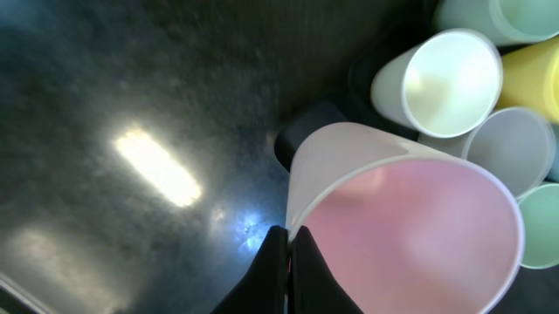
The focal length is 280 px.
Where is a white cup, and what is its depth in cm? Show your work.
Pixel: (435, 87)
Opposite edges: (417, 46), (466, 132)
Size in the image = √((466 - 417)² + (132 - 46)²) = 99 px
Physical size ≈ 7.7 cm
Depth = focal length × physical size / size in the image = 280 × 7.7 / 99 = 21.8 cm
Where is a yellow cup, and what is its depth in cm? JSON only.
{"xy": [530, 64], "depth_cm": 22.8}
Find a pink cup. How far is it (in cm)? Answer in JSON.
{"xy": [408, 214], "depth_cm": 14.2}
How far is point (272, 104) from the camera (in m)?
0.292
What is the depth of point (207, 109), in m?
0.287
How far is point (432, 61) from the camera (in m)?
0.221
